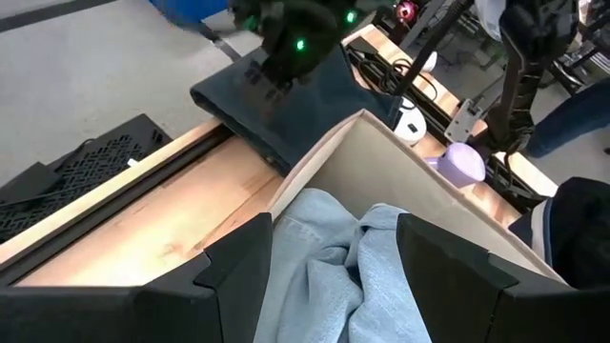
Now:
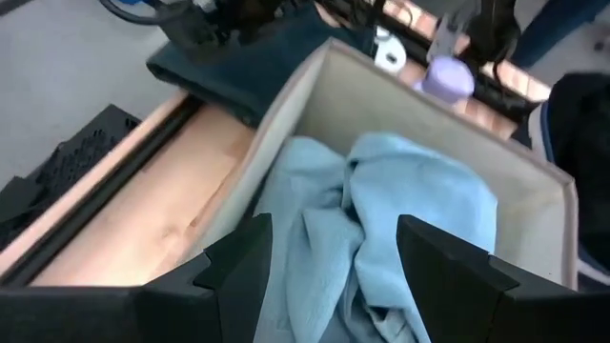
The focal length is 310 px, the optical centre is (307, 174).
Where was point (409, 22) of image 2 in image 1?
[433, 98]
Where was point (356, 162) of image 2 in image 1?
[368, 227]
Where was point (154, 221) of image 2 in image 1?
[162, 236]
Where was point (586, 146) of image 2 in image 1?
[585, 251]
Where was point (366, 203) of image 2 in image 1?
[370, 268]
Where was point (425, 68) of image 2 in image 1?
[442, 144]
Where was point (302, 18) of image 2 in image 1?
[336, 73]
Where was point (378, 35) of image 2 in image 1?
[404, 105]
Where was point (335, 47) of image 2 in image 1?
[366, 115]
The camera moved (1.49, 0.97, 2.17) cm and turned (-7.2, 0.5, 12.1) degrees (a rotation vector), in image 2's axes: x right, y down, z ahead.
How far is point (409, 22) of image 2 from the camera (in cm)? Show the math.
Match in image 1: (433, 98)
Lens distortion: small
Corrected for the turn = (433, 98) rotated by (7.2, -0.5, -12.1) degrees = (412, 30)
Disparity in y = 30 - 22 = 8 px, too small to triangulate
Estimated depth: about 68.9 cm
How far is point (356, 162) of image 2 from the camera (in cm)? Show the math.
Match in image 1: (368, 227)
Lens distortion: small
Corrected for the turn = (368, 227) rotated by (7.2, -0.5, -12.1) degrees = (370, 174)
Disparity in x = 370 - 356 = 14 px
Pixels from centre = 370 - 307 = 63 px
Depth = (focal length * move right - pixels from centre * move ahead) / disparity = (310 * 1.49 - 63 * 2.17) / 14 = (461.9 - 136.71) / 14 = 325.19 / 14 = 23.2 cm
